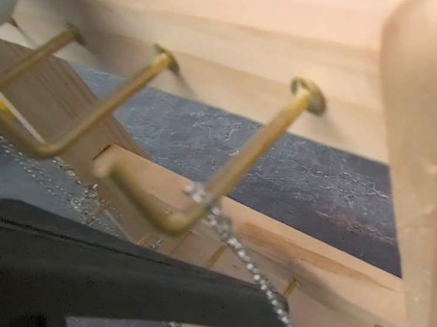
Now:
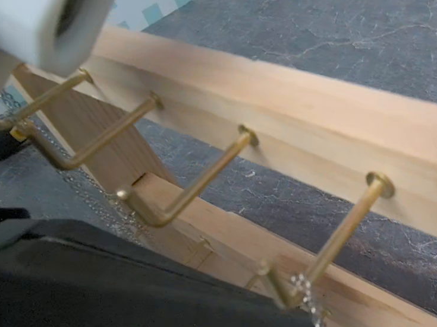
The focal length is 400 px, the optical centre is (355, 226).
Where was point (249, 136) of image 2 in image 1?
[166, 58]
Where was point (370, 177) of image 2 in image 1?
[295, 87]
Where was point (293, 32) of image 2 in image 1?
hidden
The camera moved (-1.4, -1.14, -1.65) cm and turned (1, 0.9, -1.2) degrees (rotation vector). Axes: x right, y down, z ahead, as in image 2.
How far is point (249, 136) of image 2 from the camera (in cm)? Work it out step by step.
In image 1: (166, 58)
Lens distortion: small, but non-square pixels can throw off triangulation
Depth ≈ 10.2 cm
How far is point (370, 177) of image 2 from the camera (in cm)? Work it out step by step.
In image 1: (295, 87)
Lens distortion: small, but non-square pixels can throw off triangulation
Depth ≈ 8.7 cm
